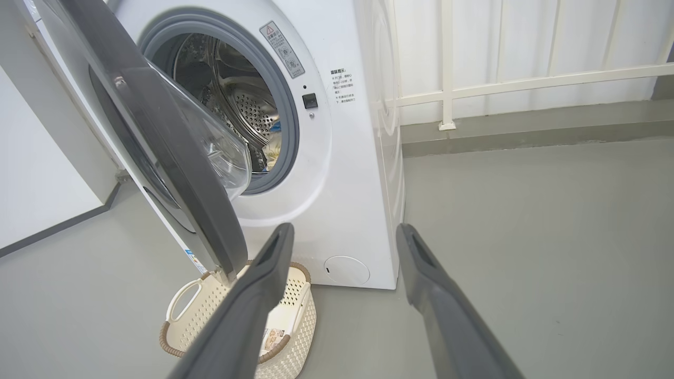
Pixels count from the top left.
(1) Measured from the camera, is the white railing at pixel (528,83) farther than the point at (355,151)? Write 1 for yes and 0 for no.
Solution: 1
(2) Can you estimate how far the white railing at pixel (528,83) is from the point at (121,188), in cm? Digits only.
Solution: 227.4
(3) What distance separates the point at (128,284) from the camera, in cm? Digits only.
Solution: 83.2
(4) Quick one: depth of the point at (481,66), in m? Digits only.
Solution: 1.038
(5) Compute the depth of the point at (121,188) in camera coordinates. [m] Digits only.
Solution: 1.628
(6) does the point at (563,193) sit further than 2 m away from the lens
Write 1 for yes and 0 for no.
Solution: 0
